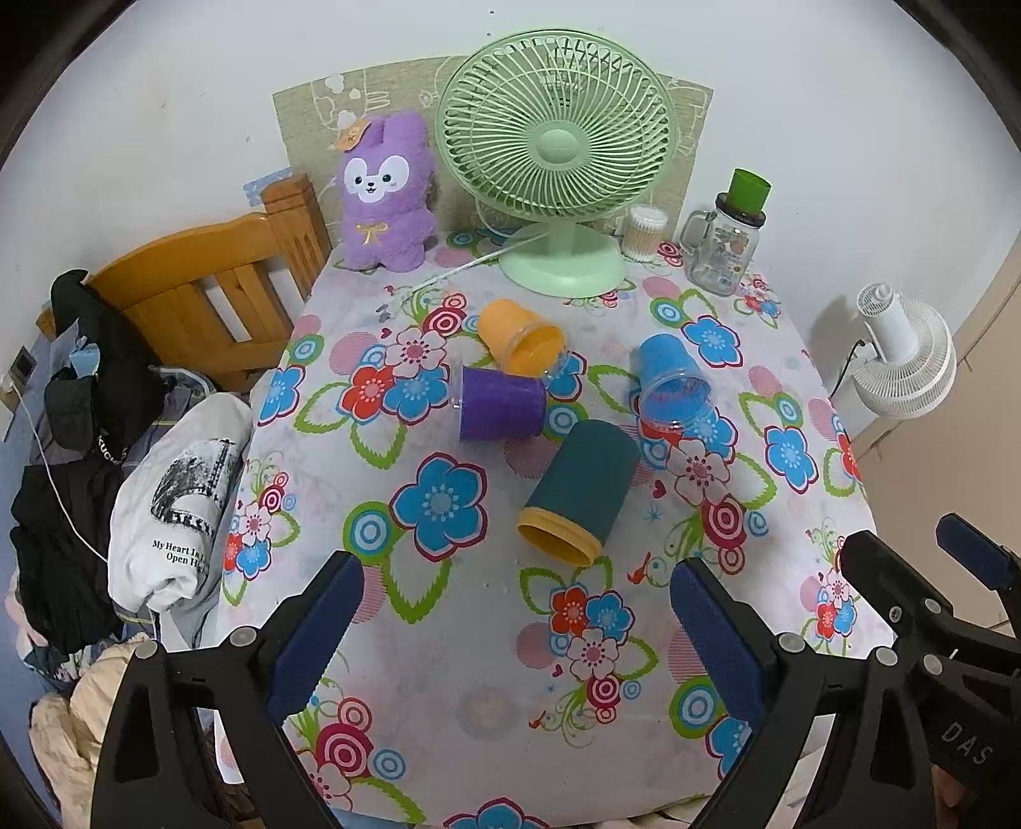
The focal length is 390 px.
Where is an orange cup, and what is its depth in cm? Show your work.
Position in the image: (526, 344)
Opposite edges: (479, 319), (557, 363)
Size in pixels = √((557 − 479)² + (363 − 319)²) = 90 px
Actual size ≈ 9.2 cm
Depth = focal length × actual size ÷ size in pixels = 390 × 9.2 ÷ 90 = 39.9 cm
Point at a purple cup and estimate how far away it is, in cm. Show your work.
Position in the image: (498, 404)
Opposite edges: (498, 371), (498, 439)
Size in pixels = 439 − 371 = 68 px
Actual size ≈ 5.8 cm
Depth = focal length × actual size ÷ size in pixels = 390 × 5.8 ÷ 68 = 33.3 cm
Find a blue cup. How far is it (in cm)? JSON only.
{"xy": [675, 393], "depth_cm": 38.5}
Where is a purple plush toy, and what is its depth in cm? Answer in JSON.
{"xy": [388, 222], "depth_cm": 42.7}
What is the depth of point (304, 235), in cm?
46.9
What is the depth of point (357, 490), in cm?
33.8
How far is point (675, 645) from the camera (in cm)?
27.4
